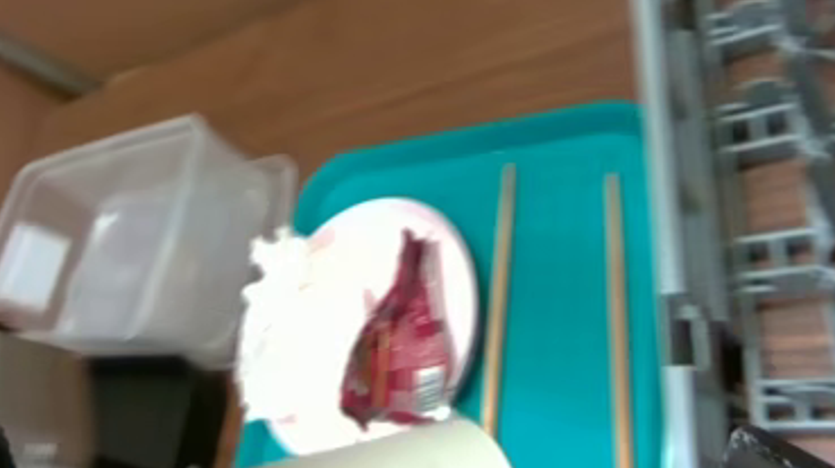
(1) How far is the teal tray at (566, 245) from the end of the gripper fingers?
Solution: 36.6 centimetres
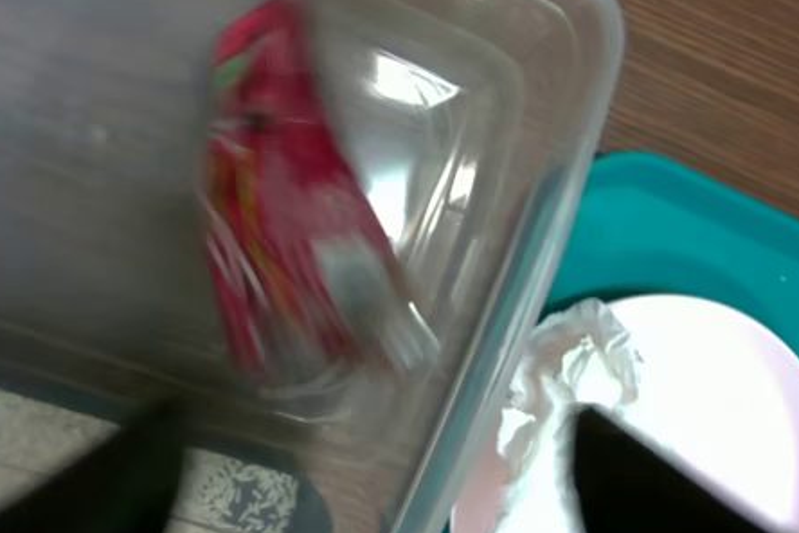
(2) How far is the red foil packet from the end of the gripper fingers?
Solution: 13.7 centimetres
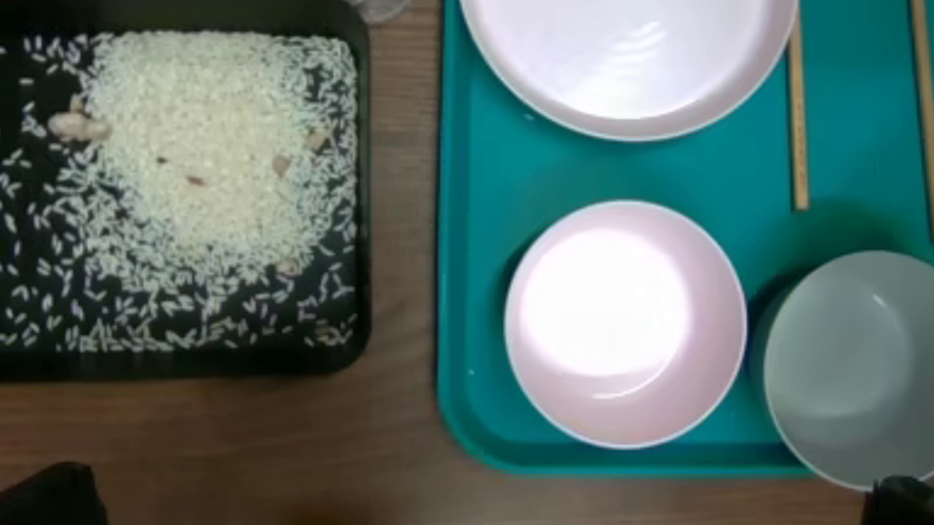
(3) How far is the rice grains at (205, 142) from the end of the gripper fingers?
Solution: 35.6 centimetres
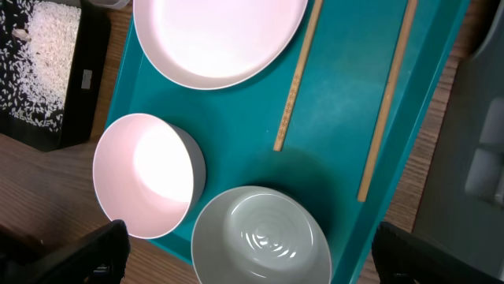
(4) How far is the bowl at (260, 237) from the end of the gripper fingers?
Solution: 16.9 centimetres
